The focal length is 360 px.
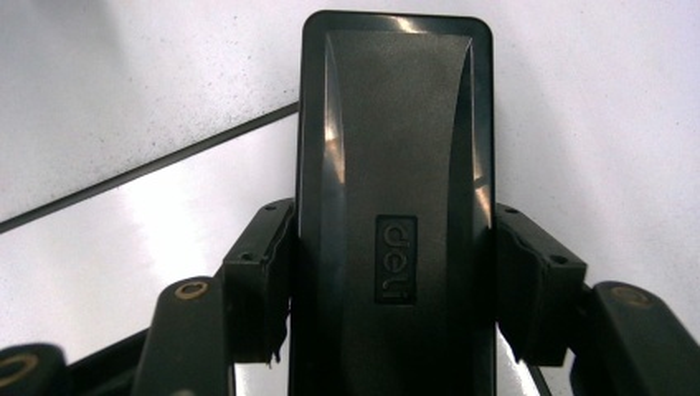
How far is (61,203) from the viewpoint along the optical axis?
11.3cm

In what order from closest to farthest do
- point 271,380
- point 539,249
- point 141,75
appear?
1. point 539,249
2. point 271,380
3. point 141,75

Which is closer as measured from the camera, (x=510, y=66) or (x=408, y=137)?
(x=408, y=137)

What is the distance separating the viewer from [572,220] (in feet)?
0.405

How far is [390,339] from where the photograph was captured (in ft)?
0.250

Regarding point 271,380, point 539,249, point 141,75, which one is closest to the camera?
point 539,249

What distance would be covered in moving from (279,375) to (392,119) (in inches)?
2.98

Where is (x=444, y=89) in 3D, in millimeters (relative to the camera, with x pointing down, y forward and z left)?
(-24, 80, -21)

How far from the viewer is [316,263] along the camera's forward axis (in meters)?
0.077

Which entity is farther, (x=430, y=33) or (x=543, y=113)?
(x=543, y=113)

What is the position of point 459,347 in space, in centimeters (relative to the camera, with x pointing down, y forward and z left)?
(3.2, 7.6, -2.3)

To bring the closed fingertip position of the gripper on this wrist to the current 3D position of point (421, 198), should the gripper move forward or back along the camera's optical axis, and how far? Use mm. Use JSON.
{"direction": "back", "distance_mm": 34}

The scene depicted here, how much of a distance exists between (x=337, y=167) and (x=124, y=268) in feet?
0.262

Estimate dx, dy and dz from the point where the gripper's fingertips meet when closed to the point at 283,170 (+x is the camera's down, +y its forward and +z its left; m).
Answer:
(-0.015, 0.004, 0.030)

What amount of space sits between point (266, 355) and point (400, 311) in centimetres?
2.9

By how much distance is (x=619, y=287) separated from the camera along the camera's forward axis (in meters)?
0.063

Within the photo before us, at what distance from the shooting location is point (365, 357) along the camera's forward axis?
0.076 metres

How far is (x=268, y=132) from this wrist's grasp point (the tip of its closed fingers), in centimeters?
4.5

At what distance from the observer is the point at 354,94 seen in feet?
0.261

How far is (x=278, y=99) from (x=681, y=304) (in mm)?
155

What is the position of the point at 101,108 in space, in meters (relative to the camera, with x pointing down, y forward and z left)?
(-0.030, 0.118, 0.082)

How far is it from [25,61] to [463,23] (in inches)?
5.46

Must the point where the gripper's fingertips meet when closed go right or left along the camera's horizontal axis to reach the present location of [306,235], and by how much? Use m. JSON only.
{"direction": "left", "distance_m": 0.018}

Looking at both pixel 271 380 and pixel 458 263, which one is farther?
pixel 271 380

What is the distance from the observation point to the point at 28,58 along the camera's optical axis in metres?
0.119

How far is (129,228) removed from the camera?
11.2cm

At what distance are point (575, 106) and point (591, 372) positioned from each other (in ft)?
0.332
